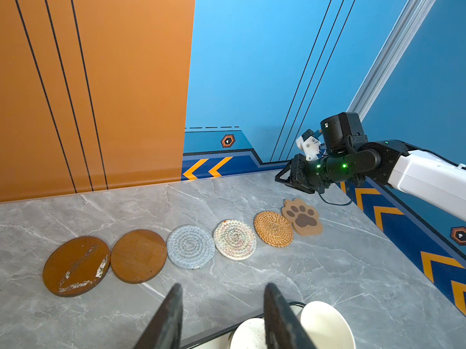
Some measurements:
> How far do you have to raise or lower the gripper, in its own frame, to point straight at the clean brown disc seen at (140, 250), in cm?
down by 25
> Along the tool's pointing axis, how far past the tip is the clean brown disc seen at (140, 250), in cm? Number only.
28
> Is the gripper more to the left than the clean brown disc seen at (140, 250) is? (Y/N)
N.
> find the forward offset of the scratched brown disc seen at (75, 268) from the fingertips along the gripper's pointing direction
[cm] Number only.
23
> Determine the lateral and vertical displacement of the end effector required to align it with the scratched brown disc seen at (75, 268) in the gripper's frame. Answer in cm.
left by 27; down by 24
